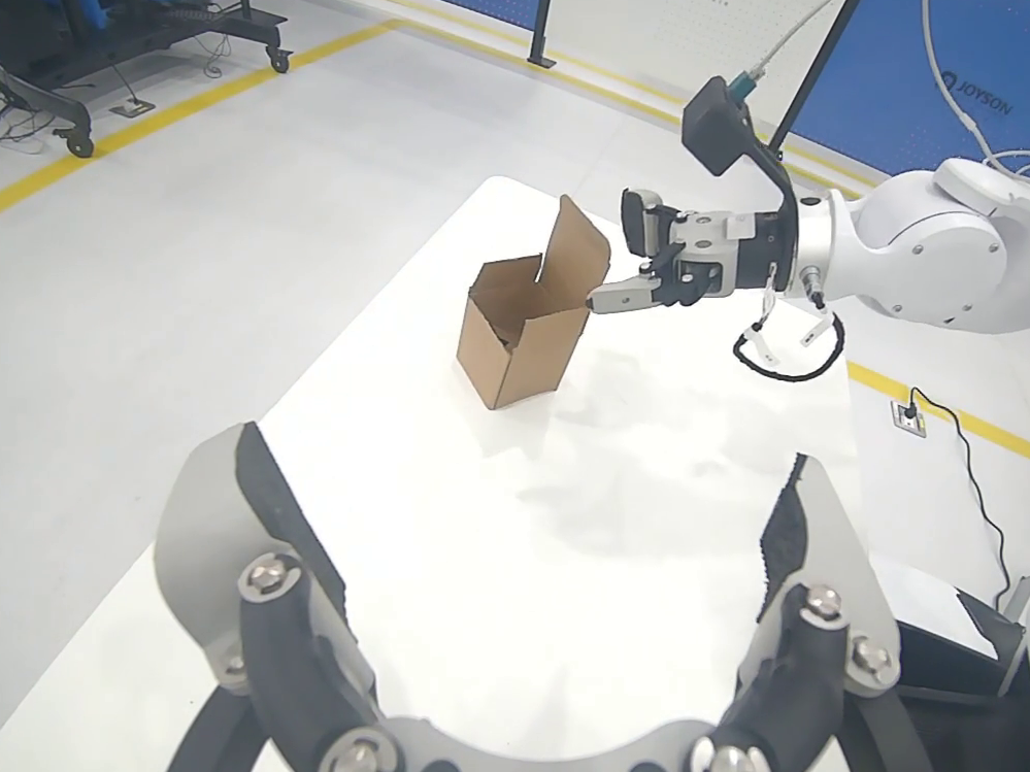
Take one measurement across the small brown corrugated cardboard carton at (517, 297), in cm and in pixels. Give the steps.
Real span ≈ 10.6 cm
Edge pixels: (477, 280), (583, 326)
Span in pixels = √((583 - 477)² + (326 - 280)²) = 116 px
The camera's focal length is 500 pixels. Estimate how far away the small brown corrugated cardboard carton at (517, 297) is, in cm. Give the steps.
Distance from the camera = focal length · real span / span in pixels = 500 · 10.6 / 116 = 45.7 cm
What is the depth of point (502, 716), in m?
0.337
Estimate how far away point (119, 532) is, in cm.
88.6
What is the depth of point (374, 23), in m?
2.588
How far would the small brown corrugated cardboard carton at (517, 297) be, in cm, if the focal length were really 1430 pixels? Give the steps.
Distance from the camera = focal length · real span / span in pixels = 1430 · 10.6 / 116 = 130.7 cm
